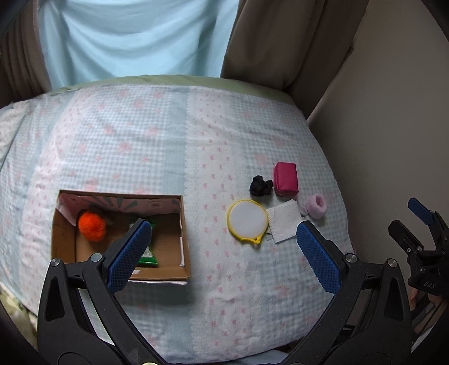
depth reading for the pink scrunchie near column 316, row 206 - 17.7 inches
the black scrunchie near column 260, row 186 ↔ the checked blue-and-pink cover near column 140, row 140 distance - 15.3 inches
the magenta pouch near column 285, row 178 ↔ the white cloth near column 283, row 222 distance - 5.0 inches
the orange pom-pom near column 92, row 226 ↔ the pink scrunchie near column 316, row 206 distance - 23.1 inches
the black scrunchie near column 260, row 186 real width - 2.5 inches
